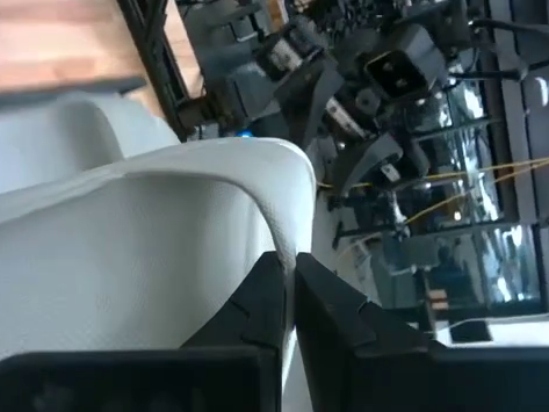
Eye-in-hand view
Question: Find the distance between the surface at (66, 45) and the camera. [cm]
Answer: Relative to the camera, the surface at (66, 45) sits at a depth of 47.9cm.

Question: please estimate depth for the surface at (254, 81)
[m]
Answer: Along the camera's viewing axis, the surface at (254, 81) is 0.600m out.

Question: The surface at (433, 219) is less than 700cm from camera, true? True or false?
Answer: True

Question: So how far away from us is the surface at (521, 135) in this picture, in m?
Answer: Measured from the camera, the surface at (521, 135) is 3.966m away.

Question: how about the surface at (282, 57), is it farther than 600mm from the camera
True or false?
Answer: False

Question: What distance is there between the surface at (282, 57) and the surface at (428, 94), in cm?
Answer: The straight-line distance between the surface at (282, 57) and the surface at (428, 94) is 12.2cm.

